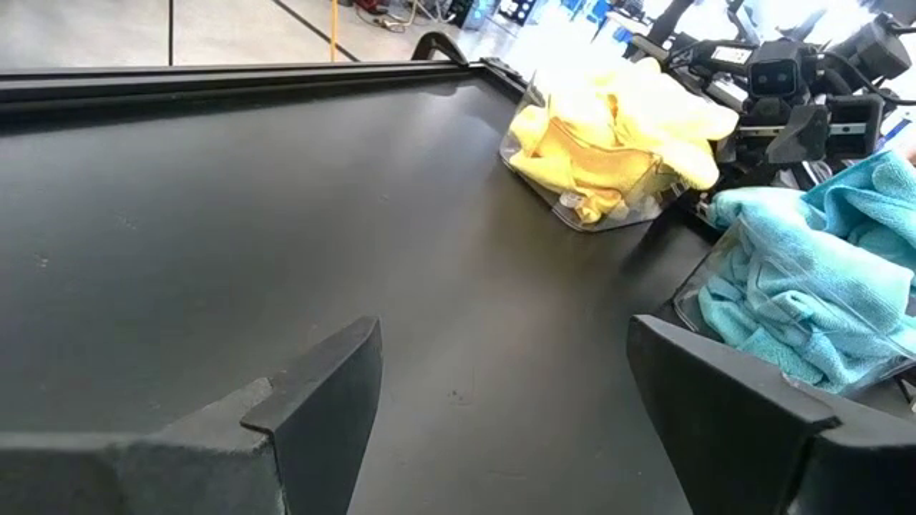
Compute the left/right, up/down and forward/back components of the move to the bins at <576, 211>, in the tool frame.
right 4.3 inches, down 2.4 inches, forward 15.3 inches
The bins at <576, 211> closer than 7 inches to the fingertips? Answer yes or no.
no
